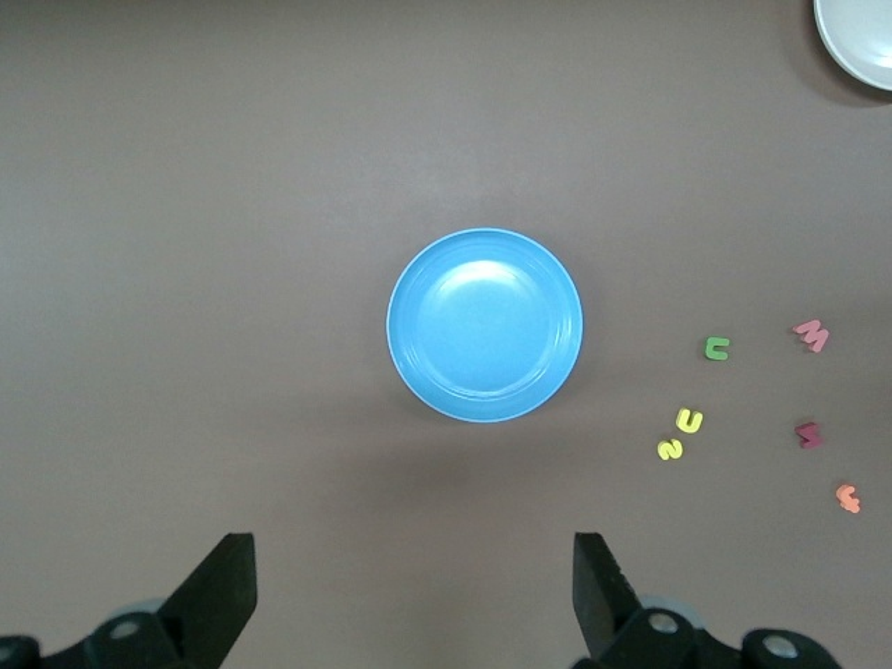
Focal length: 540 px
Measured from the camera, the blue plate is 0.562 metres away.
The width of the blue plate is 0.196 metres.
